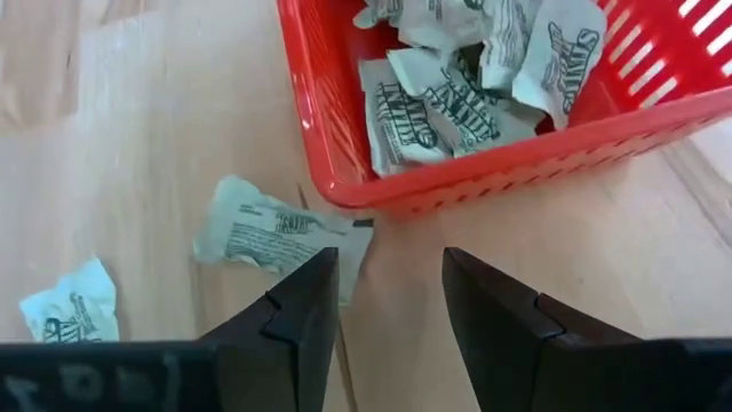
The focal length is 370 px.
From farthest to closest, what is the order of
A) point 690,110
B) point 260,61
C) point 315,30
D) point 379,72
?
point 260,61 → point 379,72 → point 315,30 → point 690,110

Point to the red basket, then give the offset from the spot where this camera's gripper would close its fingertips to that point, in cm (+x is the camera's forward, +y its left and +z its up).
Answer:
(480, 126), offset (0.6, -2.6, 4.3)

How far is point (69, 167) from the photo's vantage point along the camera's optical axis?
14.9cm

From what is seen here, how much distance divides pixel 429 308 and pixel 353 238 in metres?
0.03

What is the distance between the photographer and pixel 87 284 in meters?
0.12

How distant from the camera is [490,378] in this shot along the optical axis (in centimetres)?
7.8

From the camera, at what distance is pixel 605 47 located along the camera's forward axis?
128 millimetres

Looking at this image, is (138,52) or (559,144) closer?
(559,144)

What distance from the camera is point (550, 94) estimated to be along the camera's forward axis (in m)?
0.11

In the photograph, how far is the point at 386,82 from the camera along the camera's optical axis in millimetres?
126

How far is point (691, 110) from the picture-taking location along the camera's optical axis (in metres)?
0.07

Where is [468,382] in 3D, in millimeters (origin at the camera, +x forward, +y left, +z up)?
(105, -30, -51)

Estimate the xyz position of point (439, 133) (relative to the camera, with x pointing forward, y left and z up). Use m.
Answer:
(0.118, -0.024, 0.022)

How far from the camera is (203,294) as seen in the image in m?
0.12

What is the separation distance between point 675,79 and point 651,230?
0.147ft

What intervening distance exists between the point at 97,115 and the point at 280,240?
0.352 ft

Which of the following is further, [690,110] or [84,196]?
[84,196]

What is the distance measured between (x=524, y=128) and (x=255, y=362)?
0.11 meters
